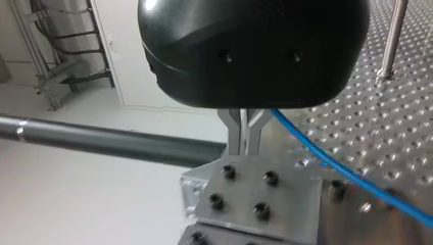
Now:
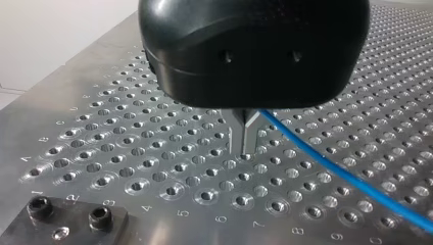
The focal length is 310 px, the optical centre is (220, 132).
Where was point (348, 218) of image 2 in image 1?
out of view
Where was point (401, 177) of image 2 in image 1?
out of view
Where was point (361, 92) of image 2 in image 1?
out of view
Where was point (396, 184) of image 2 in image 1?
out of view
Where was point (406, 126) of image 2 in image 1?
out of view
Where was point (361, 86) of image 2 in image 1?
out of view
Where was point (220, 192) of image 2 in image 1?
out of view
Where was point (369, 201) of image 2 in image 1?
out of view
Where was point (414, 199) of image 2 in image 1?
out of view
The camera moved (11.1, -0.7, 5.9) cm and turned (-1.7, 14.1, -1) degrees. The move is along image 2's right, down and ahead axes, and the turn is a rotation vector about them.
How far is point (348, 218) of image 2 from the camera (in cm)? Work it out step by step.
Match in image 1: out of view, so can't triangulate
Estimated depth ≈ 17.1 cm
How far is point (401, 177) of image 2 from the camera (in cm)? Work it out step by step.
Match in image 1: out of view, so can't triangulate
Estimated depth ≈ 20.3 cm
